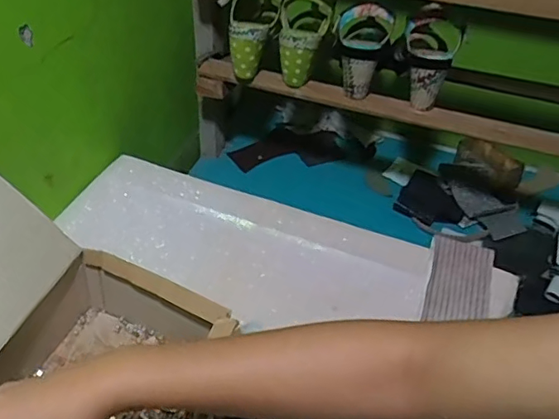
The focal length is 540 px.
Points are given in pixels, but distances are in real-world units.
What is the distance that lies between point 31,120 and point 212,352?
0.451 m

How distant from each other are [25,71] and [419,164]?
831mm

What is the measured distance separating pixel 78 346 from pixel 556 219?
0.830 m

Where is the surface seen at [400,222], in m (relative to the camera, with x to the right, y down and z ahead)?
(0.224, 0.023, 1.033)

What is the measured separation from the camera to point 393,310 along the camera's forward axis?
71.8cm

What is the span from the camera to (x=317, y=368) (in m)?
0.363

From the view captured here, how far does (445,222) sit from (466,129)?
0.731 feet

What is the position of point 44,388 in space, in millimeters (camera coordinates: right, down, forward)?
(-152, 116, 346)

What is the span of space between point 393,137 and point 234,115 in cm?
35.7

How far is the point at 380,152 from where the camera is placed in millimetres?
1202

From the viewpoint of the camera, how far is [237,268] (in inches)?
29.02

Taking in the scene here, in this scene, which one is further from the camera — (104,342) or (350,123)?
(350,123)

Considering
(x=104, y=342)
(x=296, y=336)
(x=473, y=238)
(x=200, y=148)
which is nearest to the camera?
(x=296, y=336)

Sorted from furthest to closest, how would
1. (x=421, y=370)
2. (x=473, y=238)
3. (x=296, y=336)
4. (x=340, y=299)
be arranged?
(x=473, y=238)
(x=340, y=299)
(x=296, y=336)
(x=421, y=370)

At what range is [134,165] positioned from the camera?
0.856m

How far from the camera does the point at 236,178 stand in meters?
1.089

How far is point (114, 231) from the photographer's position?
30.29 inches

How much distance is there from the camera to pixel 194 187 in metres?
0.826

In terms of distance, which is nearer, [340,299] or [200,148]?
[340,299]

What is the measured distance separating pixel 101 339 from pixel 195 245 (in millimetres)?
185

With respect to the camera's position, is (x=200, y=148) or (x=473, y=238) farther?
(x=200, y=148)

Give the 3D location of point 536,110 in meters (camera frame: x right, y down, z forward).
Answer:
(0.442, -0.172, 0.963)

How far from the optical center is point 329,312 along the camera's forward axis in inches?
27.99
